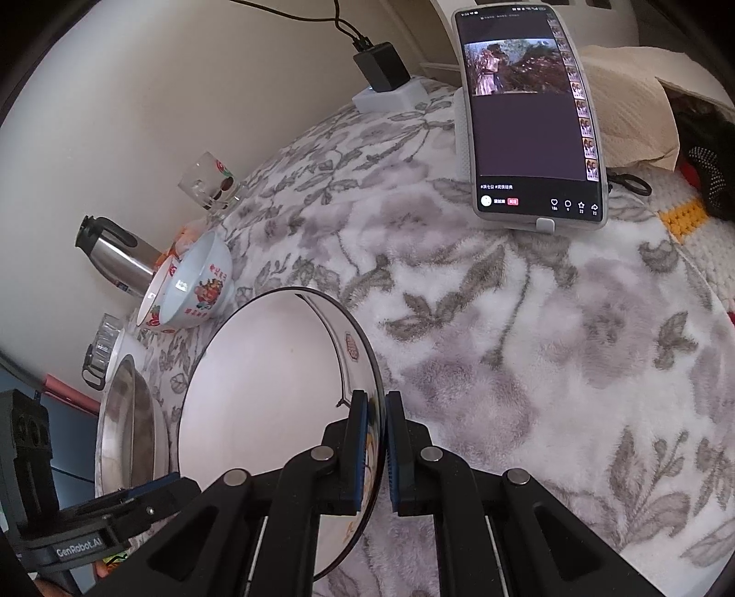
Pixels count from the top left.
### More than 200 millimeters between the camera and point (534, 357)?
no

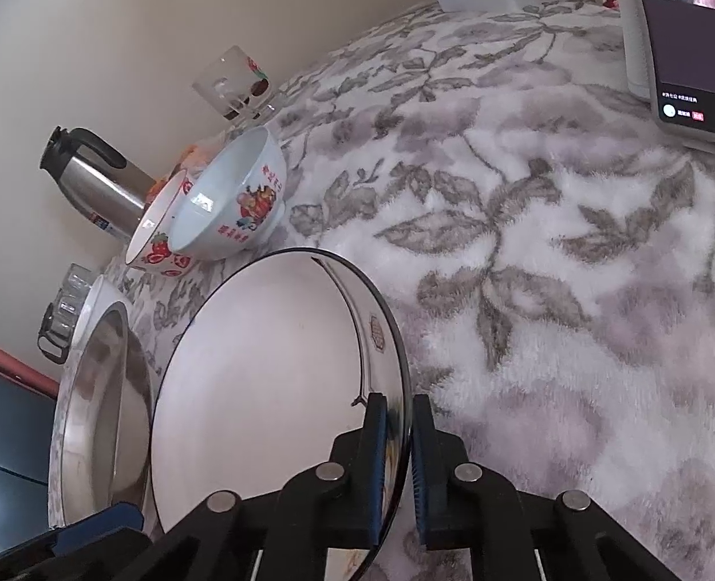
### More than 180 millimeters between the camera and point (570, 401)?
no

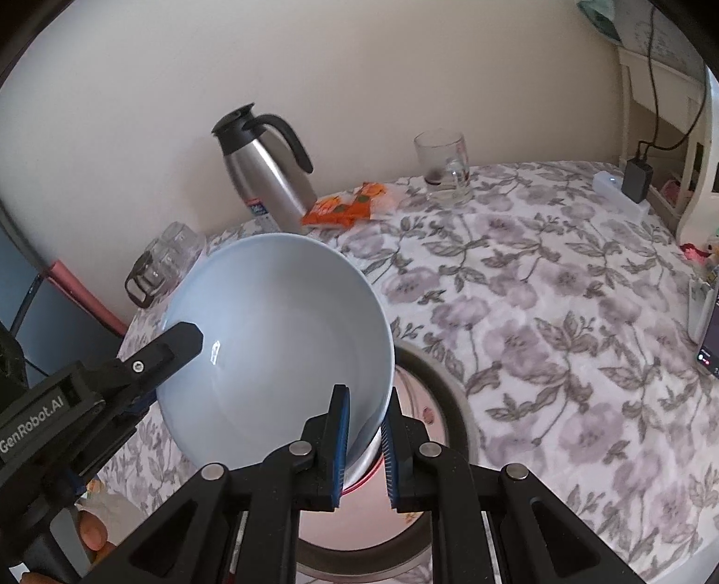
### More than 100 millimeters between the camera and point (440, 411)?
yes

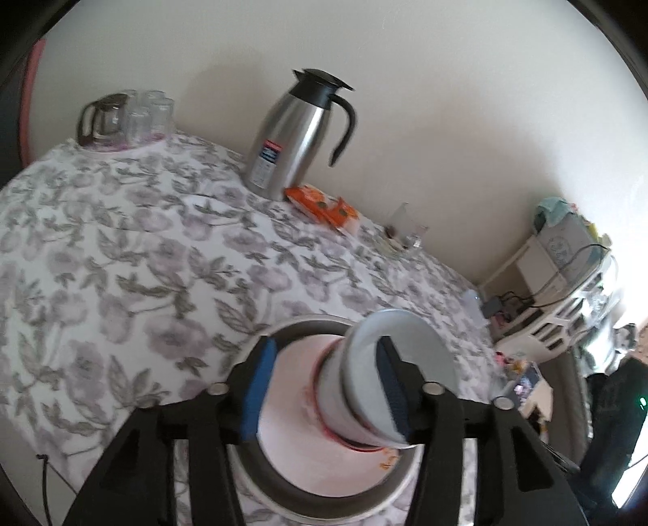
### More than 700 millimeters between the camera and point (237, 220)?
no

